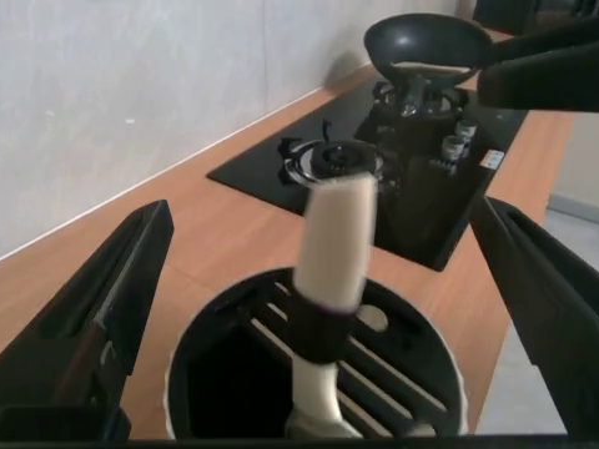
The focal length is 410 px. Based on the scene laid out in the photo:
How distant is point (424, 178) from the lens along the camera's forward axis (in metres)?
0.606

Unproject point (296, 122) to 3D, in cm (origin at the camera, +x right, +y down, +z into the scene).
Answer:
(-0.5, -18.8, 74.8)

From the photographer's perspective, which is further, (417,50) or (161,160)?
(417,50)

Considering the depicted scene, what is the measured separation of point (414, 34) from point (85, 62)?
0.628m

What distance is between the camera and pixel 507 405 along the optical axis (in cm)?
118.2

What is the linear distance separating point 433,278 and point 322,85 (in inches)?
22.53

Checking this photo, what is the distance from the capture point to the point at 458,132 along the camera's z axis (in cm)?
66.5

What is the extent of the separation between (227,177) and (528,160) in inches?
19.06

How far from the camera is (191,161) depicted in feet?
2.160

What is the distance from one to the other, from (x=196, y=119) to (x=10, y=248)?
32.3 centimetres

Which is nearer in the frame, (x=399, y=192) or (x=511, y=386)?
(x=399, y=192)

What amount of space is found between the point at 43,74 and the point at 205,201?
0.246 m

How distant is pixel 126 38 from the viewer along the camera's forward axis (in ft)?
1.719

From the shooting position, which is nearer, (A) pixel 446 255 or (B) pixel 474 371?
(B) pixel 474 371

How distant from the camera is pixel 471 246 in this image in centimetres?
49.8

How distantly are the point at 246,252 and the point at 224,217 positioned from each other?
0.256 feet

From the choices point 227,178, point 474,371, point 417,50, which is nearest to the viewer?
point 474,371

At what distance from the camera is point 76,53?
0.487m

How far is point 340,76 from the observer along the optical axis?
0.929 m

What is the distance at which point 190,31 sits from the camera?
1.928 ft

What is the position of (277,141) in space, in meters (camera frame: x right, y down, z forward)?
(-0.037, -0.143, 0.698)

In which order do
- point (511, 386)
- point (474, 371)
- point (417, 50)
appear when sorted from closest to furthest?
point (474, 371) < point (417, 50) < point (511, 386)

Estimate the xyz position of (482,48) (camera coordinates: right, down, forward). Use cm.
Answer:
(35.1, -33.9, 77.5)
